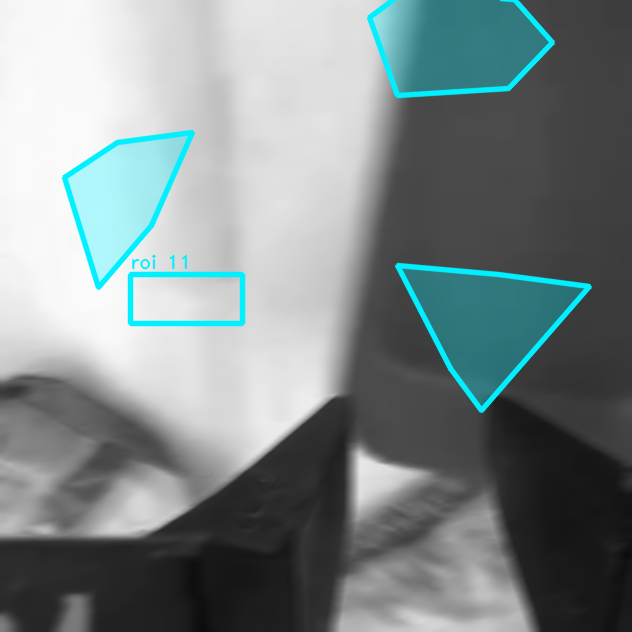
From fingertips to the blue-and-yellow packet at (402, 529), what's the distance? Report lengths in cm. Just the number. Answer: 12.7
